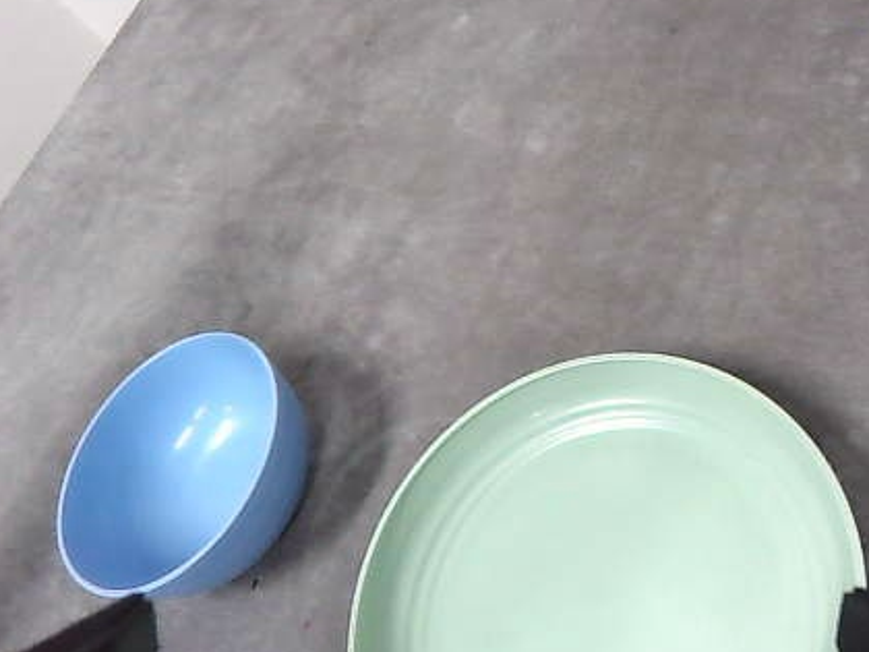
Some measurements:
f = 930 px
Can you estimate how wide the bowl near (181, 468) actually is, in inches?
5.2 in
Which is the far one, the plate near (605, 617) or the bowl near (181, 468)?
The bowl
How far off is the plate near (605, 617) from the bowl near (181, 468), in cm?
26.4 cm
